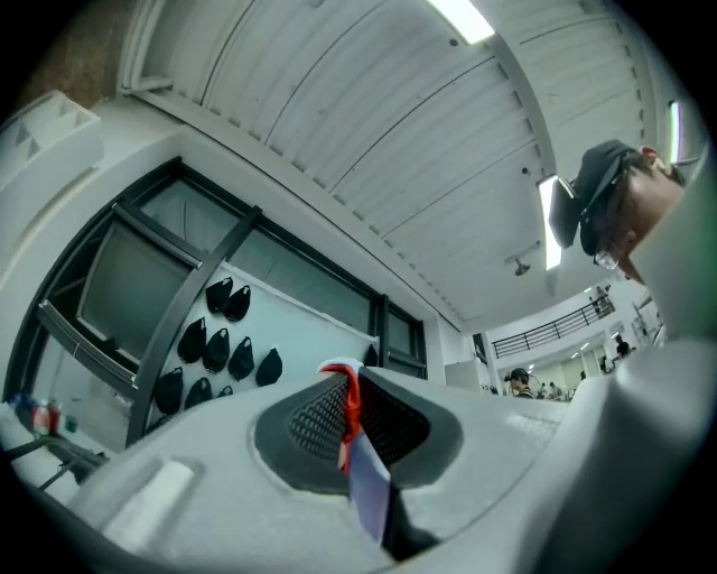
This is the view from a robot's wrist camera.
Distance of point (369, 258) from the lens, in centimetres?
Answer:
approx. 174.7 centimetres
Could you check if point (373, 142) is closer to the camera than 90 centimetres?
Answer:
no
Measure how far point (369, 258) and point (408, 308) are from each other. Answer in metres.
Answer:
approx. 1.101 metres
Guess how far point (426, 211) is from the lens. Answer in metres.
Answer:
approx. 1.525 metres
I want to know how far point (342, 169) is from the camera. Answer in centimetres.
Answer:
approx. 131.5 centimetres
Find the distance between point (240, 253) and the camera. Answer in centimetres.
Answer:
approx. 126.5 centimetres
